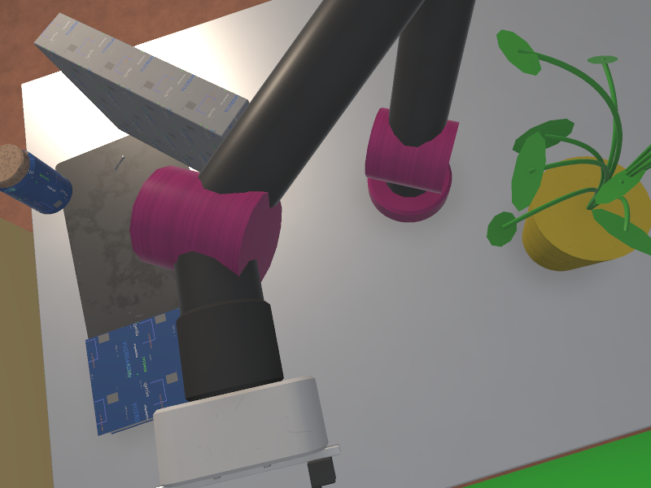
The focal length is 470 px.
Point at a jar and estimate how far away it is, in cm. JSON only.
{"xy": [32, 180], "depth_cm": 63.7}
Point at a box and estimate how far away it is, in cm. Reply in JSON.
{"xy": [143, 92], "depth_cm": 52.2}
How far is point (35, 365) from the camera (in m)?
1.117
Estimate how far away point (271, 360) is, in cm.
33.9
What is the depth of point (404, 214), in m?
0.610
